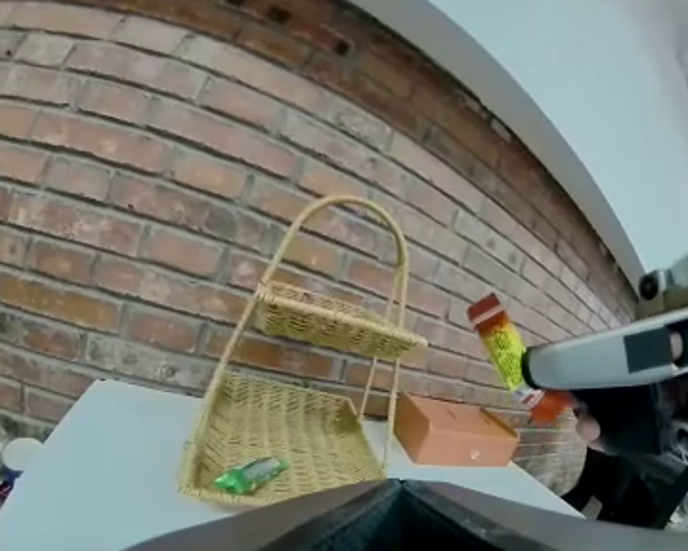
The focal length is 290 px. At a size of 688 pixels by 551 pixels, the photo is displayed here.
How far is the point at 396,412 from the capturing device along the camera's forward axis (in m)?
0.52

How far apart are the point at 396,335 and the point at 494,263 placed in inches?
18.45

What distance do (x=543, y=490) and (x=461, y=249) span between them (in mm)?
529

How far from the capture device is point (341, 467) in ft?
1.06

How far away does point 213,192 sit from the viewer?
16.58 inches

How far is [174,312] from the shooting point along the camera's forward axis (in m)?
0.41

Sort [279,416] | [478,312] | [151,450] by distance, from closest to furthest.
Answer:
1. [478,312]
2. [151,450]
3. [279,416]

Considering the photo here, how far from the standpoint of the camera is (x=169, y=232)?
1.330 ft

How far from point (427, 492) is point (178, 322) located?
438mm

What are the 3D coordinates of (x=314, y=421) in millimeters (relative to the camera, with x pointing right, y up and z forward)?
(-53, -228, 420)

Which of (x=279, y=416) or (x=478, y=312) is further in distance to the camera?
(x=279, y=416)

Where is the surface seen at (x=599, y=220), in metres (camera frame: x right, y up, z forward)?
(0.694, 0.192, 0.634)

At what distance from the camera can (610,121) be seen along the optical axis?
0.52 metres

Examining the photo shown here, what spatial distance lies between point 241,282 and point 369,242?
0.22 meters

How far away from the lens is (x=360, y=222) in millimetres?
497

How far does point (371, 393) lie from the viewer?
0.53 m

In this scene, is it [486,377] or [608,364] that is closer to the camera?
[608,364]

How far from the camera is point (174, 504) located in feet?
0.69

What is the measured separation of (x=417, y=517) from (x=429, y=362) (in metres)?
0.53

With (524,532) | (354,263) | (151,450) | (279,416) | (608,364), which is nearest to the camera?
(524,532)

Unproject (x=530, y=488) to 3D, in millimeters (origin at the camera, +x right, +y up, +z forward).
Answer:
(350, -397, 378)

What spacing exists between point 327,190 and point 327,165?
0.132 feet
